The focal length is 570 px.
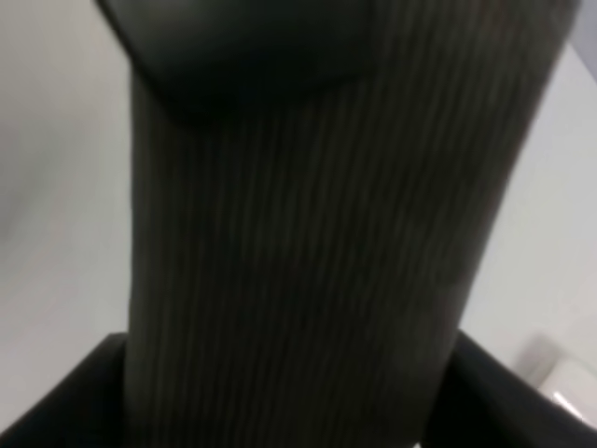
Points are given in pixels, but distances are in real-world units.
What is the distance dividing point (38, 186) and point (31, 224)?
26 mm

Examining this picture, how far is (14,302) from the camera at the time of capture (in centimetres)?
37.5

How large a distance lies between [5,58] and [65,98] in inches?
1.80

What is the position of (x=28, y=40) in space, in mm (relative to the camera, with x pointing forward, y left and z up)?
(386, 184, 131)

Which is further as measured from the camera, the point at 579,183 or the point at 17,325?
the point at 579,183

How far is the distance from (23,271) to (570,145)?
0.43m

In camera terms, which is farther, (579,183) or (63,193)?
(579,183)

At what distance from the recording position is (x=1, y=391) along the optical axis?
35.3 cm

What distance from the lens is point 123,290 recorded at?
1.272 feet

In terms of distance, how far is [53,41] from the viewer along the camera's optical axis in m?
0.39

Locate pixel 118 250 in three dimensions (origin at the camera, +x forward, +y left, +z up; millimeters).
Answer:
(387, 125, -10)

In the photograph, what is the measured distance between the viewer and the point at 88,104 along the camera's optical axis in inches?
15.48

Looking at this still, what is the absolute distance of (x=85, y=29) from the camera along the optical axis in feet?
1.28

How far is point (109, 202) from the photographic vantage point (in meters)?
0.39

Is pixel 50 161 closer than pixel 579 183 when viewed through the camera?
Yes

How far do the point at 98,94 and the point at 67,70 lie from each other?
2.5cm

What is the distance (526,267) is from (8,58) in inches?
15.76

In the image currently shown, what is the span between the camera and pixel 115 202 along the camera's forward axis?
39.0 cm

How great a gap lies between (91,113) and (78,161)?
0.03 m

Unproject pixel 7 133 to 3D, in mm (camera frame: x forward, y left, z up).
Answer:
(386, 198, 69)

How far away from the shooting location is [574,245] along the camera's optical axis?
46.4cm
